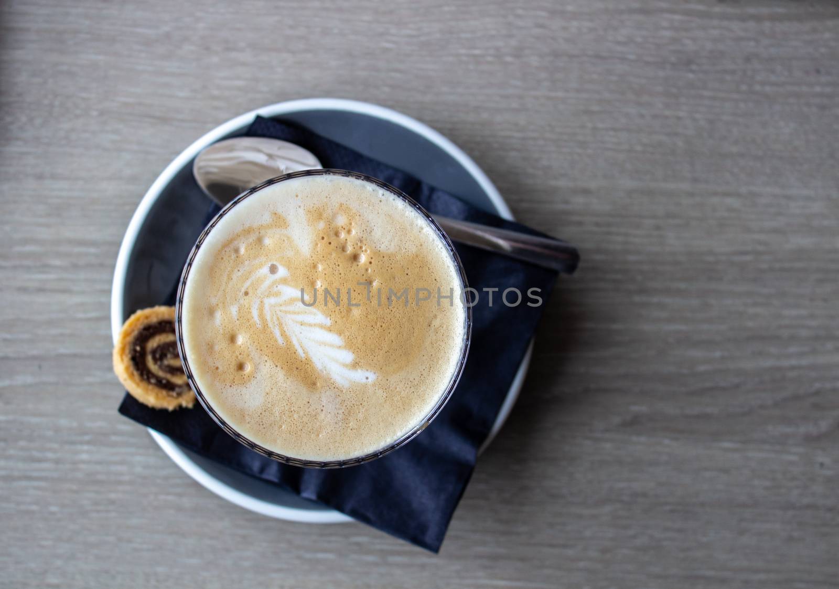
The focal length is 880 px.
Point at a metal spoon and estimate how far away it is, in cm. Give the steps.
Position in the image: (289, 157)
Endpoints: (199, 154), (578, 261)
Apparent size = sqrt((578 - 199)**2 + (261 - 154)**2) = 394 px
Physical size ~ 14.0 cm
Depth = focal length * physical size / apparent size = 880 * 14.0 / 394 = 31.3 cm
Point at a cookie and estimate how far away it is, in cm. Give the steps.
Position in the image: (152, 360)
Endpoints: (138, 311), (166, 408)
Apparent size = sqrt((166 - 138)**2 + (408 - 311)**2) = 101 px
Physical size ~ 3.5 cm
Depth = focal length * physical size / apparent size = 880 * 3.5 / 101 = 30.5 cm
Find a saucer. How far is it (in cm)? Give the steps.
Position in the image: (188, 216)
Endpoints: (151, 434), (386, 108)
Apparent size = sqrt((386 - 151)**2 + (434 - 108)**2) = 402 px
Physical size ~ 14.5 cm
Depth = focal length * physical size / apparent size = 880 * 14.5 / 402 = 31.7 cm
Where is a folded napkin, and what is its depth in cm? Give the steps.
Position in the image: (458, 427)
Endpoints: (337, 507), (478, 212)
Apparent size = sqrt((478 - 337)**2 + (507 - 212)**2) = 327 px
Physical size ~ 11.6 cm
Depth = focal length * physical size / apparent size = 880 * 11.6 / 327 = 31.2 cm
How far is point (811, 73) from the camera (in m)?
0.346
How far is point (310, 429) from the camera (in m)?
0.278
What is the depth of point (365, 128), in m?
0.319
